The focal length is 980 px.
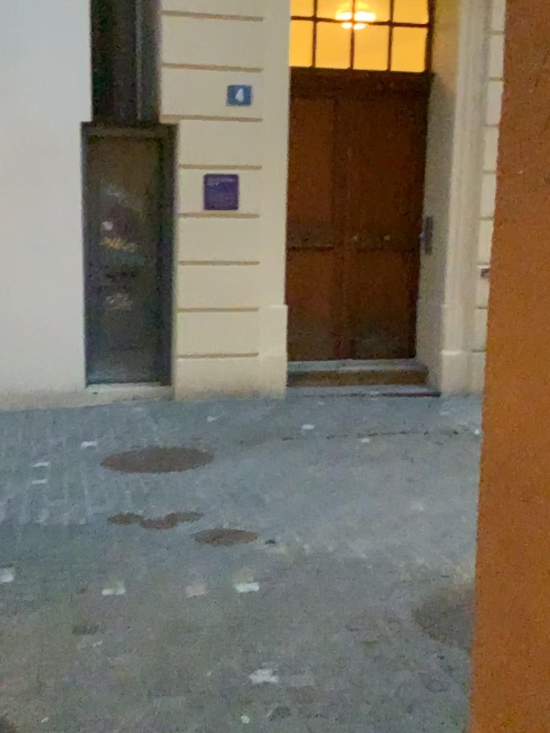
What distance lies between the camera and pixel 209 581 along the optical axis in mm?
3808

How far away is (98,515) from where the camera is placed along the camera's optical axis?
4697 millimetres

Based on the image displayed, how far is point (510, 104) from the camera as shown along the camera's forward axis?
162 centimetres

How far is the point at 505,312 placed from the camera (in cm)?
166

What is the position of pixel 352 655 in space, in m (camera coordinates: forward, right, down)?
(3.14, 0.24, 0.91)

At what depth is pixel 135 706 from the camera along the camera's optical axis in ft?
9.15

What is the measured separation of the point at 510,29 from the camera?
5.27 ft

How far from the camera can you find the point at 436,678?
299 cm

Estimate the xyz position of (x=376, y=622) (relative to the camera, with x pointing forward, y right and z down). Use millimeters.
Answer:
(3397, 343, 870)

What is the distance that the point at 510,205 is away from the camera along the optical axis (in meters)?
1.63

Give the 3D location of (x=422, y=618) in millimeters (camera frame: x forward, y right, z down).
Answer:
(3443, 507, 865)

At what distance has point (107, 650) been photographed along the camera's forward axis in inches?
125
